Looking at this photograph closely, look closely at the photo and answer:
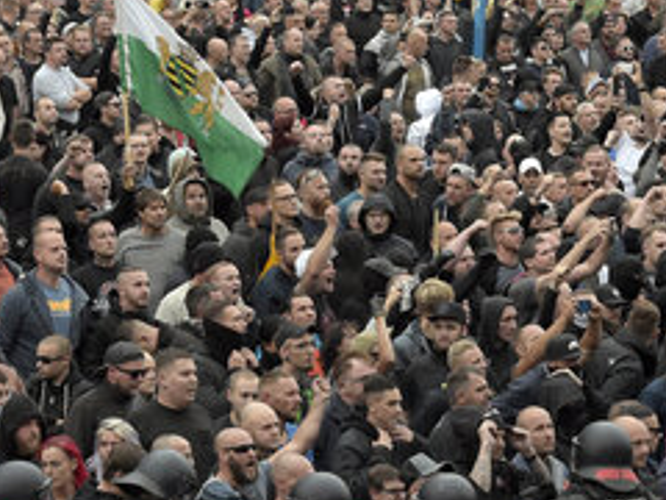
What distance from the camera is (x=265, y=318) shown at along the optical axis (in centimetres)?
1460

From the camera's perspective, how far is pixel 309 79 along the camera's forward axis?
20.9 metres

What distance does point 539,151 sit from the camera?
783 inches

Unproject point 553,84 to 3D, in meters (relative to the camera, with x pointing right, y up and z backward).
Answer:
(1.77, 1.32, -20.78)

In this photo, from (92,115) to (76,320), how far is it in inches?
216

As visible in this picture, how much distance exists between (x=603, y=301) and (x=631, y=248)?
2.22 meters

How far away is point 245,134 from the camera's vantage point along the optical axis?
55.1 feet

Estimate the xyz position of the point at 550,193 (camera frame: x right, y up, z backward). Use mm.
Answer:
(1451, 379, -17231)

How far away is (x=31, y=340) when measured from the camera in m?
14.2

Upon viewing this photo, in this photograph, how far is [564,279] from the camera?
49.7 ft

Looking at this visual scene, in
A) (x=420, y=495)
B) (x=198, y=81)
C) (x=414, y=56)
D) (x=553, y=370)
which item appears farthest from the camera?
(x=414, y=56)

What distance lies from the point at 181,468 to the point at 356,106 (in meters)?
9.31

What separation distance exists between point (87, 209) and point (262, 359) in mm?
2415

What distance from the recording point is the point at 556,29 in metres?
23.5

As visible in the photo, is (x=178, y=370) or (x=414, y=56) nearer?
(x=178, y=370)

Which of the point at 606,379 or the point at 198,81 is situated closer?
the point at 606,379

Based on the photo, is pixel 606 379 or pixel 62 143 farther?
pixel 62 143

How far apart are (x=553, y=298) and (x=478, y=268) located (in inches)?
35.3

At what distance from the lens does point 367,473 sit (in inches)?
460

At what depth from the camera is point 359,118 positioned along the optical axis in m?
19.9

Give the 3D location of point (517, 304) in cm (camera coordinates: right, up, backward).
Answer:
(106, -31, -1486)

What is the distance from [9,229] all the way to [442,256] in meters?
3.07

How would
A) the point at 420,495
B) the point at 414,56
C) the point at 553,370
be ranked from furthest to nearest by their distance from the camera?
the point at 414,56, the point at 553,370, the point at 420,495
